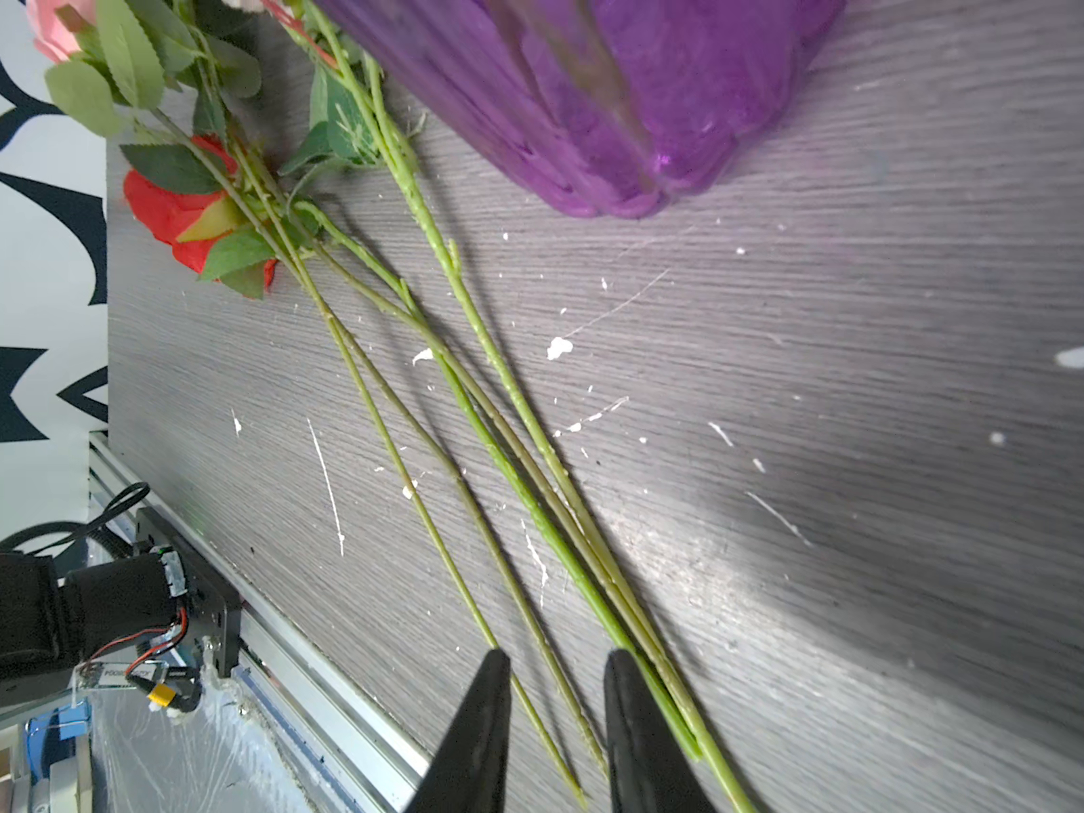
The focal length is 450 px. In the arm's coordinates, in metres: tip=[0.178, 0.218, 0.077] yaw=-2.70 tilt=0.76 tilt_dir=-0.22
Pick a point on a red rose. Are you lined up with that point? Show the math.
Red rose: at (167, 210)
Going straight down, the gripper lands at: (677, 570)
Gap right in the image ≈ -0.269 m
Gap up in the image ≈ 0.151 m
Image right, in the arm's axes = (cos(yaw), sin(yaw)) = (cos(-2.70), sin(-2.70)) = (-0.904, -0.427)
Image up, in the arm's axes = (-sin(yaw), cos(yaw)) = (0.427, -0.904)
Move = gap right × image right + gap up × image up = -0.269 × (-0.904, -0.427) + 0.151 × (0.427, -0.904) = (0.308, -0.022) m
Target = tip + move = (0.178, 0.218) + (0.308, -0.022) = (0.486, 0.196) m
Distance to move = √(0.308² + (-0.022)²) = 0.309 m
Lined up (within 0.02 m)? 0.309 ≥ 0.02, so no
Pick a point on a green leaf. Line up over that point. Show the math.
Green leaf: at (76, 82)
Going straight down, the gripper lands at: (677, 570)
Gap right in the image ≈ -0.316 m
Gap up in the image ≈ 0.220 m
Image right, in the arm's axes = (cos(yaw), sin(yaw)) = (cos(-2.70), sin(-2.70)) = (-0.904, -0.427)
Image up, in the arm's axes = (-sin(yaw), cos(yaw)) = (0.427, -0.904)
Move = gap right × image right + gap up × image up = -0.316 × (-0.904, -0.427) + 0.220 × (0.427, -0.904) = (0.380, -0.064) m
Target = tip + move = (0.178, 0.218) + (0.380, -0.064) = (0.558, 0.154) m
Distance to move = √(0.380² + (-0.064)²) = 0.385 m
Lined up before moving (within 0.02 m)? 0.385 ≥ 0.02, so no
